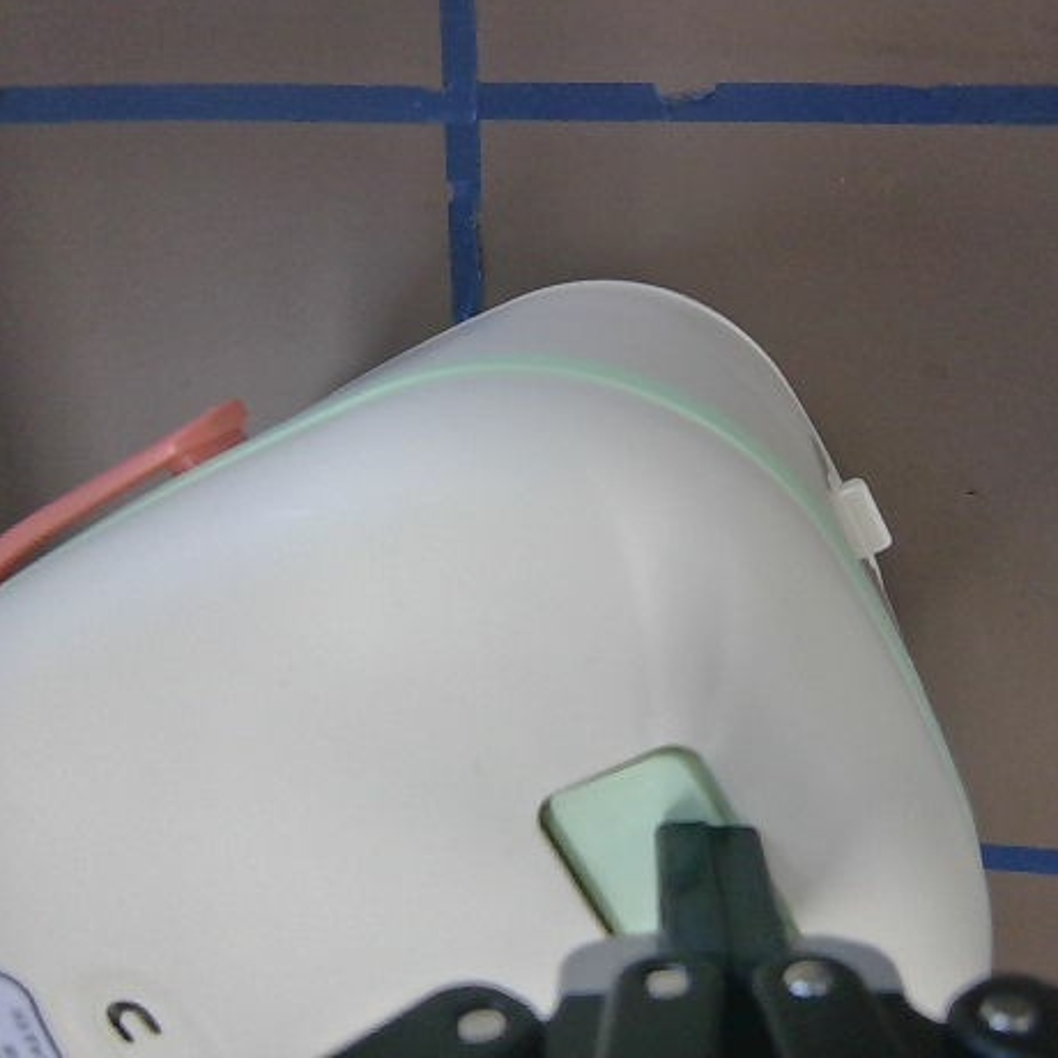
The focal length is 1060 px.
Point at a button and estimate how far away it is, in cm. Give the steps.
Location: (606, 829)
Edge pixels: (575, 880), (717, 791)
Apparent size = √((717 − 575)² + (880 − 791)²) = 168 px
Physical size ≈ 2.5 cm
Distance = focal length × physical size / apparent size = 1060 × 2.5 / 168 = 15.8 cm
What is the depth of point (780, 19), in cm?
28.1
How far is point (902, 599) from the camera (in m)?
0.33
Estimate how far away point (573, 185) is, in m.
0.30
